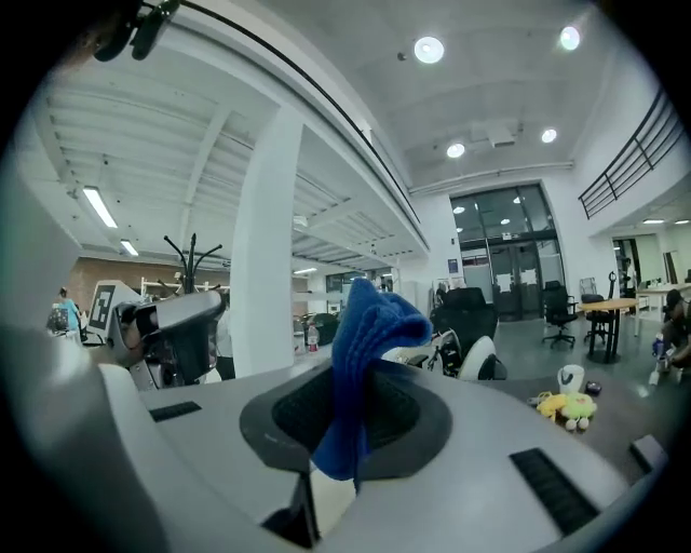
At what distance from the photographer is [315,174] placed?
5.948ft

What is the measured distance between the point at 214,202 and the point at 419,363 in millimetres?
3279

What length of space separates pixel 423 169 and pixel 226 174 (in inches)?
244.25

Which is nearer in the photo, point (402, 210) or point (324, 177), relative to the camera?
point (324, 177)

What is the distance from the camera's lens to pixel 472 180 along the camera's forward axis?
420.7 centimetres

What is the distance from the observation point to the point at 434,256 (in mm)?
5026

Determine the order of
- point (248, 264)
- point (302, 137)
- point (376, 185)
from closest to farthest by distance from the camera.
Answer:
1. point (248, 264)
2. point (302, 137)
3. point (376, 185)

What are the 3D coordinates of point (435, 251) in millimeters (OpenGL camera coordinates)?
(2856, 863, -5016)

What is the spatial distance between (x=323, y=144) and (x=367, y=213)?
1.874 metres

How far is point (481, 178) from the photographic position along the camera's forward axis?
13.259 feet

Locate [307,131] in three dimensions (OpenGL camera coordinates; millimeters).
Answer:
(-319, 1096, -960)

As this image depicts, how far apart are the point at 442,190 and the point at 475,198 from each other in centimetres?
122.4

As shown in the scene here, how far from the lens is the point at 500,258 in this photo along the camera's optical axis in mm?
3993

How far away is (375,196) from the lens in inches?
75.24

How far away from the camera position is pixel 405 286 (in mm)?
5321

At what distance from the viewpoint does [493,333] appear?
922 mm
